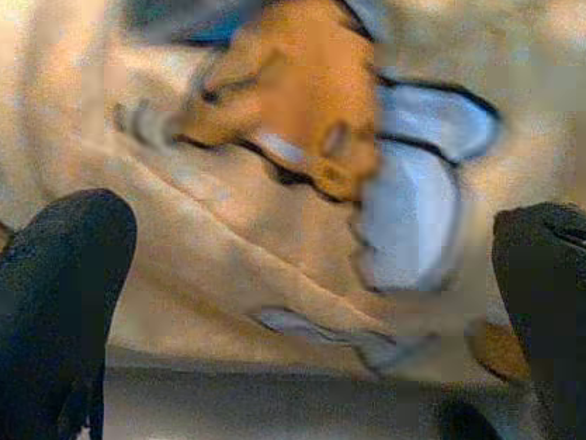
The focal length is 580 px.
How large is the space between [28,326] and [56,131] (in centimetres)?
33.3

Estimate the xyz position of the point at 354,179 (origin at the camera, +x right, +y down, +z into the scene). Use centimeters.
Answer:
(3.5, -2.3, 32.8)

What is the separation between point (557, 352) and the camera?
82 mm

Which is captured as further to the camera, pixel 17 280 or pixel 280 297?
pixel 280 297

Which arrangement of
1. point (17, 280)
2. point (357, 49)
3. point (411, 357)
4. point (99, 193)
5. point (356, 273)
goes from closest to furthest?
1. point (17, 280)
2. point (99, 193)
3. point (357, 49)
4. point (356, 273)
5. point (411, 357)

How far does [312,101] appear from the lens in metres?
0.33

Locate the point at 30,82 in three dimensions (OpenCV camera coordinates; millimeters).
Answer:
(-170, -89, 357)

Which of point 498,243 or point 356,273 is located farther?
point 356,273

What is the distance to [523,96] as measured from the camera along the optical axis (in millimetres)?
344

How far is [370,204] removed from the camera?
334mm

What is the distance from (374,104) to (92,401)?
26.5 centimetres

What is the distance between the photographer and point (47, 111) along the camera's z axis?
1.183 feet

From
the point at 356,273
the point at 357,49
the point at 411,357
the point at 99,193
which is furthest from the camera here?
the point at 411,357

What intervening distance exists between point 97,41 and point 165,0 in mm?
51

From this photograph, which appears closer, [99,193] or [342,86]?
[99,193]

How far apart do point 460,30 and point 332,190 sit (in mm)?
127

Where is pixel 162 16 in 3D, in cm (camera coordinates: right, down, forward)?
(-8.3, -13.0, 35.4)

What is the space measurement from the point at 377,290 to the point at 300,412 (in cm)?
52.3

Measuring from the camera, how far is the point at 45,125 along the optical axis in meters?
0.36

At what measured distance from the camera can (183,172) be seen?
0.37 meters

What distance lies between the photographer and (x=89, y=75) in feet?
1.16

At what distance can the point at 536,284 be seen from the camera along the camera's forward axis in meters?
0.09

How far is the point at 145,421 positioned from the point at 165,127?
1.943 feet
